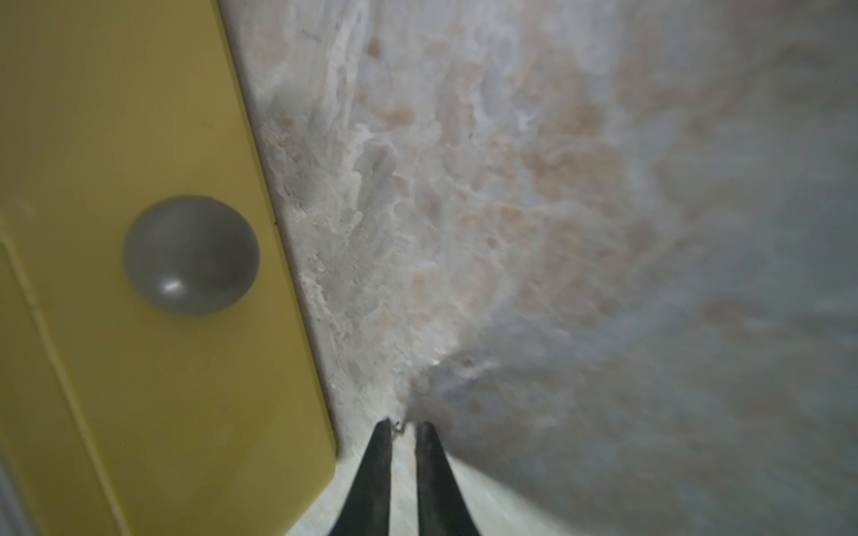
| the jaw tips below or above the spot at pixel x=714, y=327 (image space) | below |
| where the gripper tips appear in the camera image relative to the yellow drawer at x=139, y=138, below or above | below |
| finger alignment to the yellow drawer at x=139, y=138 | left by 7.5 cm and up by 8.1 cm |
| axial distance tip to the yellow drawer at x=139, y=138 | 2.5 cm |
